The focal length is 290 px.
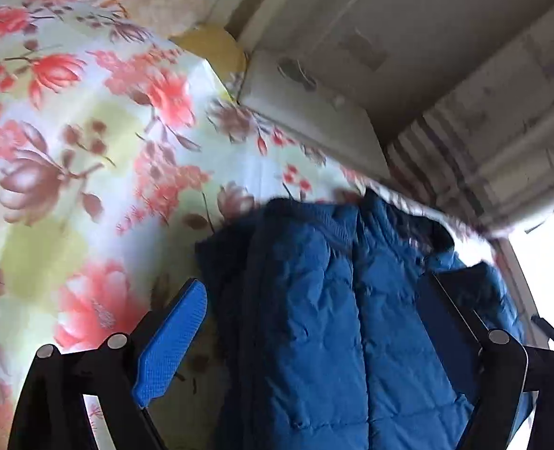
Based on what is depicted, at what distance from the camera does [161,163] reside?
0.258m

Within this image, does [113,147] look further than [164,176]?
No

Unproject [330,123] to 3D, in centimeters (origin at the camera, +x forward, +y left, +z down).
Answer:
(85.6, -16.3, -31.4)

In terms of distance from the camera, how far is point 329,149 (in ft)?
2.581

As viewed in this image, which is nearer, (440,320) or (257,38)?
(440,320)

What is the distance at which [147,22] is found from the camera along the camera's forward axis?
507 mm

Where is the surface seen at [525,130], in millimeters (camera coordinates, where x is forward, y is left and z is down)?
(611, -747, -279)

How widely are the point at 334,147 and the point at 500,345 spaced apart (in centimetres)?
78.0

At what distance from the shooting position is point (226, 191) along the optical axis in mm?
293

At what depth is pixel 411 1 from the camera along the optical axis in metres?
0.710

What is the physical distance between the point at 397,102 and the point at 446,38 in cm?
35.7

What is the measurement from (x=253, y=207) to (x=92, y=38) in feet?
0.840

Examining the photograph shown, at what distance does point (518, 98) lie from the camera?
0.641m

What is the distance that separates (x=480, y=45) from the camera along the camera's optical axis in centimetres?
78.7

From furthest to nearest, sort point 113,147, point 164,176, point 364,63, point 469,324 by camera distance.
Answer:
point 364,63, point 164,176, point 113,147, point 469,324

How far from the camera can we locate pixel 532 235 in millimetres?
888

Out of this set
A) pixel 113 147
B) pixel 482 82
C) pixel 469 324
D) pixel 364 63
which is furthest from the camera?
pixel 364 63

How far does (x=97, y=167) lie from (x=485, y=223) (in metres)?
0.798

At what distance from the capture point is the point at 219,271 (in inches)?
8.73

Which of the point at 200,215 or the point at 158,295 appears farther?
the point at 200,215

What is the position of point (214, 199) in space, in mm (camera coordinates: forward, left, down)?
(280, 61, -25)

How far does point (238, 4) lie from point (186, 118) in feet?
2.441

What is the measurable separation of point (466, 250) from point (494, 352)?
61.9 cm
